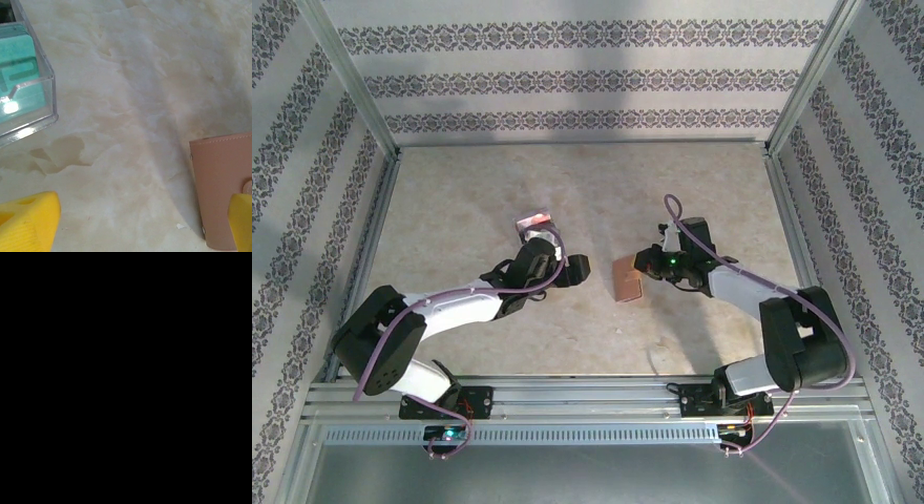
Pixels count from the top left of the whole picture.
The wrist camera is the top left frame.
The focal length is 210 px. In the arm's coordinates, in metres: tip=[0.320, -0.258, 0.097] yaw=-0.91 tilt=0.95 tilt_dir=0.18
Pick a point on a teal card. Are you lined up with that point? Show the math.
Teal card: at (4, 84)
Going straight down, the gripper lands at: (85, 202)
Error right in the picture ≈ -0.067 m
Error up in the picture ≈ 0.065 m
Picture right, in the arm's axes = (cos(yaw), sin(yaw)) = (cos(-0.91), sin(-0.91)) = (0.614, -0.790)
Picture up, in the arm's axes = (-sin(yaw), cos(yaw)) = (0.790, 0.614)
Move = error right · picture right + error up · picture up = -0.067 · (0.614, -0.790) + 0.065 · (0.790, 0.614) = (0.010, 0.093) m
New position = tip + move = (0.320, -0.258) + (0.010, 0.093) = (0.330, -0.165) m
Distance to move = √(0.010² + 0.093²) = 0.094 m
Lined up (within 0.02 m)? 0.094 ≥ 0.02, so no
